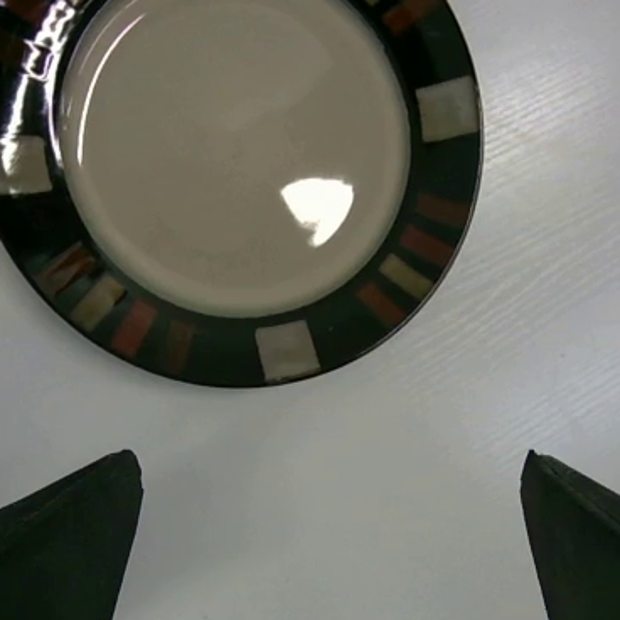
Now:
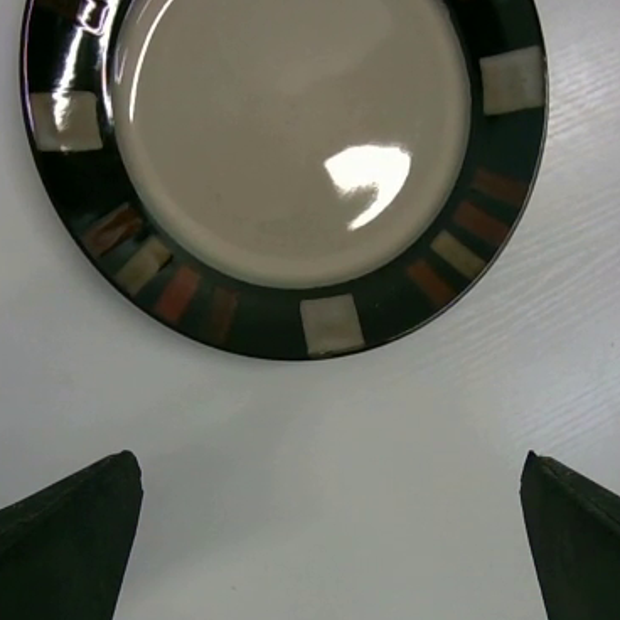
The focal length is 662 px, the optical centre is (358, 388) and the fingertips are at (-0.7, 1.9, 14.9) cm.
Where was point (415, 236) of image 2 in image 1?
[364, 261]
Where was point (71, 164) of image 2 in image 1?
[21, 207]
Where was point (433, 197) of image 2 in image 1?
[379, 223]
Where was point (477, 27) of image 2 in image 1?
[412, 61]
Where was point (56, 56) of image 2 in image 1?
[2, 103]
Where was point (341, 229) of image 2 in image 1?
[291, 258]
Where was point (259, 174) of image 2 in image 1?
[208, 208]
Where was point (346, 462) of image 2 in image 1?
[310, 484]
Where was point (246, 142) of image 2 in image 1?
[194, 178]
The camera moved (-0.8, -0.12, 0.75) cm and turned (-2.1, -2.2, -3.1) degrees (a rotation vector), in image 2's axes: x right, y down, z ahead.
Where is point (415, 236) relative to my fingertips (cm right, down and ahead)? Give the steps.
In image 1: (364, 261)
Lens distortion: small
Corrected for the turn = (364, 261) rotated by (2.1, 2.2, 3.1) degrees = (397, 237)
Disparity in x = 397 - 415 = -18 px
Pixels from centre = 397 - 358 = 39 px
Depth = (focal length × move right - pixels from centre × move ahead) / disparity = (662 × (-0.8) - 39 × 0.75) / (-18) = (-529.6 - 29.25) / (-18) = -558.85 / (-18) = 31.0 cm
Right of the camera = (x - centre x) × depth / focal length = (415 - 358) × 31.0 / 662 = 2.7 cm
Down from the camera = (y - centre y) × depth / focal length = (236 - 388) × 31.0 / 662 = -7.1 cm
Offset = (right, down, depth) - fingertips = (2.7, -7.1, 31.0) - (-0.7, 1.9, 14.9) = (3.4, -9.0, 16.1) cm
Would closing now pinch that exact spot? no
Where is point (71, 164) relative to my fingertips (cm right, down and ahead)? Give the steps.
In image 1: (21, 207)
Lens distortion: small, but the parallax is too slight for a reliable depth
Depth ≈ 27.7 cm
Right of the camera ≈ -12.1 cm
Down from the camera ≈ -9.5 cm
Offset = (right, down, depth) - fingertips = (-12.1, -9.5, 27.7) - (-0.7, 1.9, 14.9) = (-11.4, -11.4, 12.8) cm
Would closing now pinch that exact spot? no
